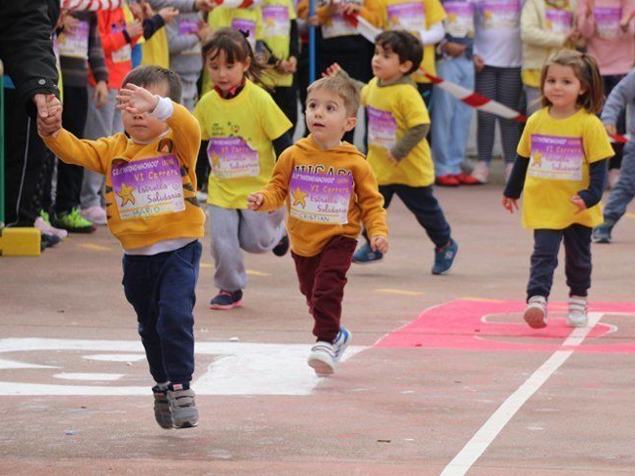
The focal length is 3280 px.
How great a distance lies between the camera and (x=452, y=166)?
32.8m

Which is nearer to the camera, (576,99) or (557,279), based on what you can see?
(576,99)

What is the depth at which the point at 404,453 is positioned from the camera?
37.9ft

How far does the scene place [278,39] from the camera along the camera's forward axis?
29127 mm

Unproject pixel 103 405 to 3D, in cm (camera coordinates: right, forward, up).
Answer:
(-87, 1328, -68)

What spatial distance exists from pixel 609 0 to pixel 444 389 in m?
17.7

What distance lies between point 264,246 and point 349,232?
3.92 m

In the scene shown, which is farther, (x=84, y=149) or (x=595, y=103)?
(x=595, y=103)

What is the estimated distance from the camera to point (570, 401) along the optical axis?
528 inches

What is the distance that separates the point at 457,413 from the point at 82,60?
37.0 ft

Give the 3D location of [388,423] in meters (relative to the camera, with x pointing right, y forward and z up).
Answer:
(0.27, 12.58, -0.71)

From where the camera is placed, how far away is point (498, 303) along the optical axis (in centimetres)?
1948

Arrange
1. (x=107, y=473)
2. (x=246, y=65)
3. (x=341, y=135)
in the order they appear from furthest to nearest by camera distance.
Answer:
1. (x=246, y=65)
2. (x=341, y=135)
3. (x=107, y=473)

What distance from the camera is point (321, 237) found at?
50.0ft

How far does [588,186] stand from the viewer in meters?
17.6

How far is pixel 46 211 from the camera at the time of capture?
24.7 m

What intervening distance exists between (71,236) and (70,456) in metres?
13.3

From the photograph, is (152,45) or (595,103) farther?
(152,45)

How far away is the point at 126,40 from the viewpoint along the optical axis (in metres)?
24.7

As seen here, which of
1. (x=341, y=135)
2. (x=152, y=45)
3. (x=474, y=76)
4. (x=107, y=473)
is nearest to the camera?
(x=107, y=473)

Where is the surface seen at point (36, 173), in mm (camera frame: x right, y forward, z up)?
(-1984, 23161, 458)

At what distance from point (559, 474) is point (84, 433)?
6.98 ft

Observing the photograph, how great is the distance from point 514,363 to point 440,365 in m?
0.35
